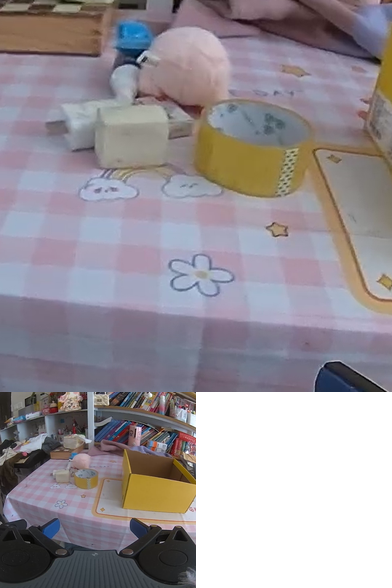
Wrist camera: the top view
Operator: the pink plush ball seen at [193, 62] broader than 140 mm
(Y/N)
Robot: N.
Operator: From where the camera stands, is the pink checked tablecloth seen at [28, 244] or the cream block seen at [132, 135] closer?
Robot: The pink checked tablecloth.
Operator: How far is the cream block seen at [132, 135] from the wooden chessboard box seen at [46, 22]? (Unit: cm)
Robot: Approx. 26.2 cm.
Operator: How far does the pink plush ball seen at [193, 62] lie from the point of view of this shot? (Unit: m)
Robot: Approx. 0.456 m.
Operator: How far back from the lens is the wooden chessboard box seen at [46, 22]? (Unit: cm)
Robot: Approx. 57.8 cm.
